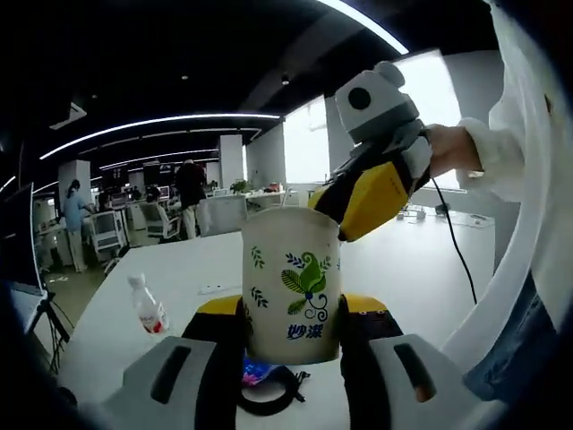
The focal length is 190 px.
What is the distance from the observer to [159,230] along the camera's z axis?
2.278 m

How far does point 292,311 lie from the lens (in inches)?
3.17

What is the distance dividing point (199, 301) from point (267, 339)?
469 mm

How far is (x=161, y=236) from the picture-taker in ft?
7.469

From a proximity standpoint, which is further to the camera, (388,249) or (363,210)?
(388,249)

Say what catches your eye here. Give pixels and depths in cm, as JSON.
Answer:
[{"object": "blue packet", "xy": [256, 369], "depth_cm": 21.2}, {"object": "paper cup", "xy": [291, 286], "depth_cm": 8.5}]

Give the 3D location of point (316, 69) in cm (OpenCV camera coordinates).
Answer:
(39.0, -229.6, 237.0)

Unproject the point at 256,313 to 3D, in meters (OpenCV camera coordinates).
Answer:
(-0.018, 0.050, 0.085)

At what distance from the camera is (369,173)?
10.1 cm

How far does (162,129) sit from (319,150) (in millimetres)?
4239

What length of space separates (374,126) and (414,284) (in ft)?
1.607

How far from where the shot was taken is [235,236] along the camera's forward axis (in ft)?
3.395

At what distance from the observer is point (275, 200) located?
3.786 meters

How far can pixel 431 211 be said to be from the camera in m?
1.295

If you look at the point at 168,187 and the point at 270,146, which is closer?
the point at 168,187

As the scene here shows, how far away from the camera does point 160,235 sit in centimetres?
227.1

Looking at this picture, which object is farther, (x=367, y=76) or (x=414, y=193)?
(x=414, y=193)

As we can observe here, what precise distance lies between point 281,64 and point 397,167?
120.14 inches
